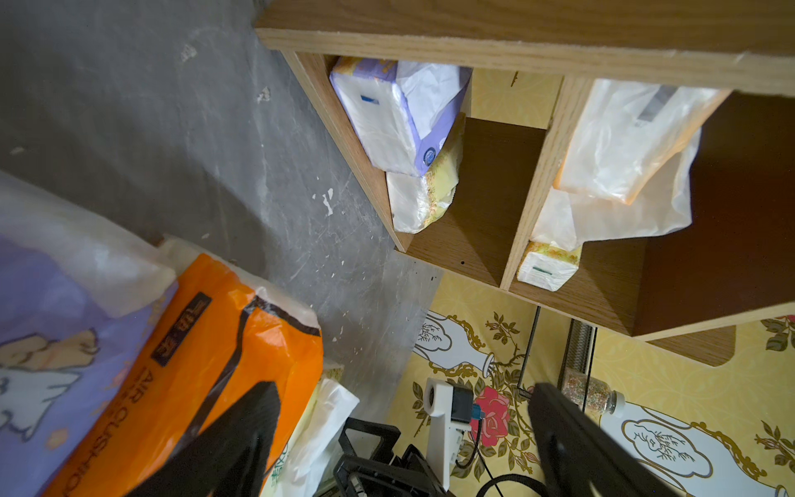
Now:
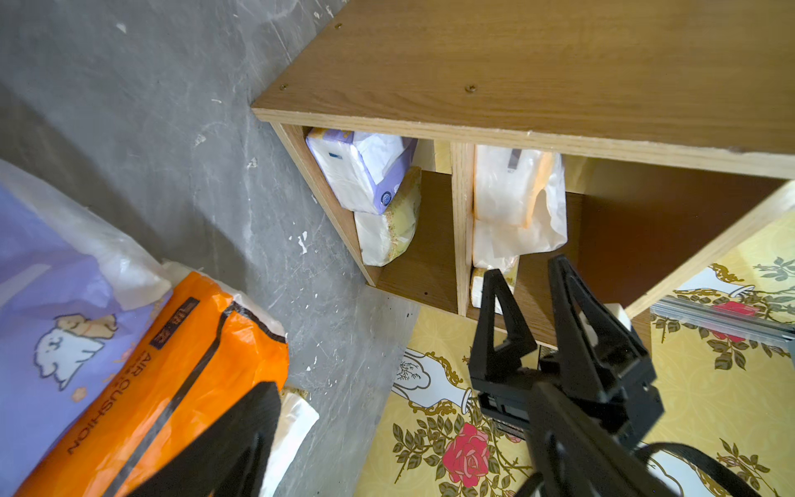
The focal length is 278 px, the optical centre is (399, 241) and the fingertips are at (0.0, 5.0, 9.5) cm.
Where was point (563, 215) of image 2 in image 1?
[687, 187]
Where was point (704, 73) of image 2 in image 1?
out of view
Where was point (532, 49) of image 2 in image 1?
out of view
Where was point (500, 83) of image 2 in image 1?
out of view
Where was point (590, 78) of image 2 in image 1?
out of view
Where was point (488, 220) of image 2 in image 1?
[572, 189]
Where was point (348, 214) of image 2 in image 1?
[379, 174]
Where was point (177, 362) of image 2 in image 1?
[188, 382]
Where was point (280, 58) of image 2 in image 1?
out of view
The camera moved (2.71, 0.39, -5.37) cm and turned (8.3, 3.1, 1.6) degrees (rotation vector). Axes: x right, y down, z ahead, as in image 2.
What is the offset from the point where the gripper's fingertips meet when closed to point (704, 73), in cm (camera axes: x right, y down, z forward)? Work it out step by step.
Match in image 1: out of view, so can't triangulate
Estimated depth ≈ 13.8 cm
Right of the camera ≈ 15.2 cm
Down from the camera ≈ -7.8 cm
From the fingertips = (right, down, depth) - fingertips = (15.2, -7.8, 13.8) - (0.0, 5.0, 9.5) = (15.2, -12.8, 4.3) cm
Would the fingertips close on that exact spot? no
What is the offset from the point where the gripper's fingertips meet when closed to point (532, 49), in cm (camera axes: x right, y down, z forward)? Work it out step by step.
Match in image 1: out of view, so can't triangulate
Estimated depth ≈ 18.1 cm
Right of the camera ≈ 8.7 cm
Down from the camera ≈ -11.7 cm
From the fingertips = (right, down, depth) - fingertips = (8.7, -11.7, 18.1) - (0.0, 5.0, 9.5) = (8.7, -16.7, 8.6) cm
Would the fingertips close on that exact spot? no
